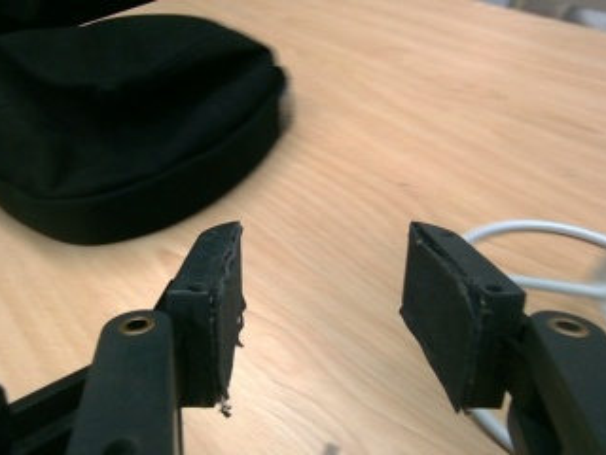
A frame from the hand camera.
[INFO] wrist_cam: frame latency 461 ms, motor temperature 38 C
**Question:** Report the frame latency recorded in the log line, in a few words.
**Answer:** 461 ms

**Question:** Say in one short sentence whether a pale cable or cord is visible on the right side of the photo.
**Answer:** Yes, a pale cord curves across the right side.

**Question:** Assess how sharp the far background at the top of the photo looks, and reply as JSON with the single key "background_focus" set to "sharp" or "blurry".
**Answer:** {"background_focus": "blurry"}

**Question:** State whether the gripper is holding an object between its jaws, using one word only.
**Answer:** No

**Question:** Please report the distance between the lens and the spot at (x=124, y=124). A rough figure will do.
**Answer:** 25 cm

